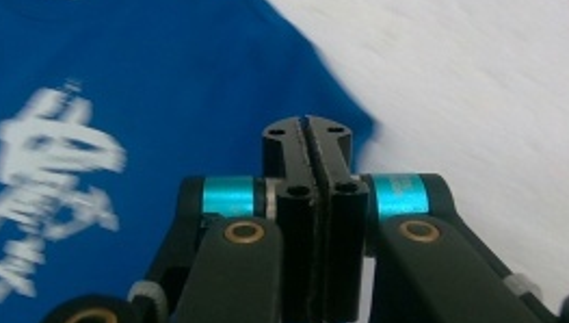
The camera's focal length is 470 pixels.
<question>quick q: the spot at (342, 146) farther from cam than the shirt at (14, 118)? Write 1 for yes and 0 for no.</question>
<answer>0</answer>
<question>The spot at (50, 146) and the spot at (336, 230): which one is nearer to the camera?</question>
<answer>The spot at (336, 230)</answer>
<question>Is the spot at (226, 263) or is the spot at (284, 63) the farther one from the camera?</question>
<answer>The spot at (284, 63)</answer>
